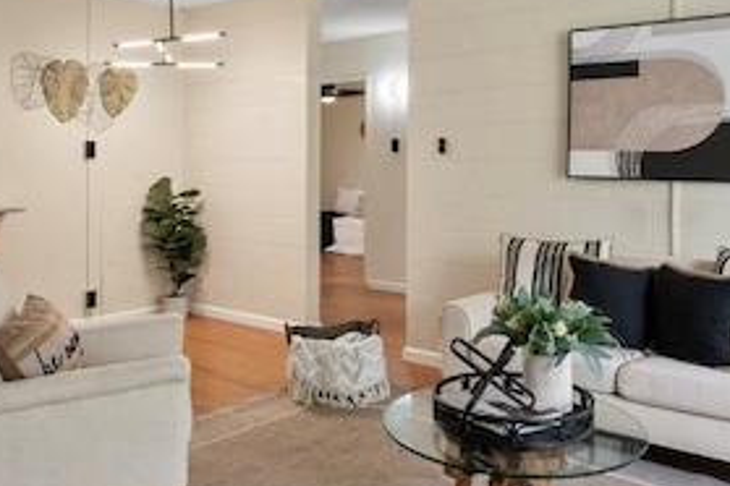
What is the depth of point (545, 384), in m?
2.309
